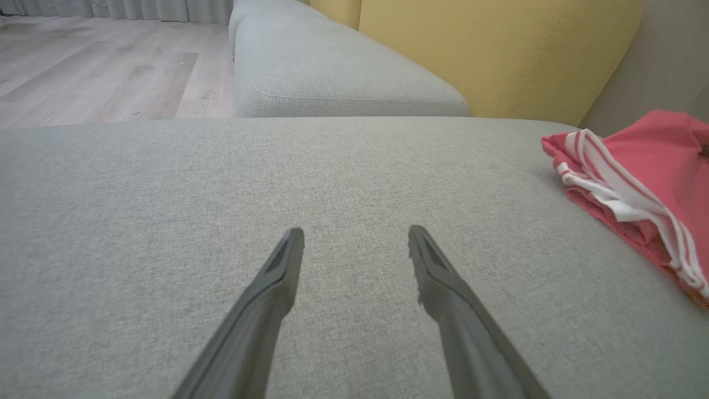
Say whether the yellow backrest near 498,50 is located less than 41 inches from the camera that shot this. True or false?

true

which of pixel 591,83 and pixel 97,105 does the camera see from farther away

pixel 97,105

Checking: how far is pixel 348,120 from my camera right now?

14.3 inches

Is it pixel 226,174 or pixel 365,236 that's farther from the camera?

pixel 226,174

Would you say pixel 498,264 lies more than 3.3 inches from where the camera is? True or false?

true

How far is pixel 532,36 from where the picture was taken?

22.9 inches

